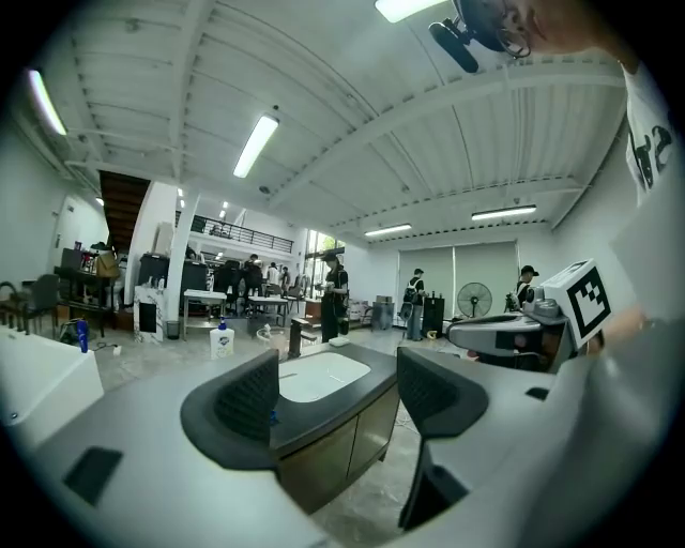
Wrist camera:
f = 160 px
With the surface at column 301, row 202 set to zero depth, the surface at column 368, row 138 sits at -210 centimeters.
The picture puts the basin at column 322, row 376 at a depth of 63 centimeters.
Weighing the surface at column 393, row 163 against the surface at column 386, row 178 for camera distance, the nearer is the surface at column 393, row 163.
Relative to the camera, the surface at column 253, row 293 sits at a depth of 339 centimeters.
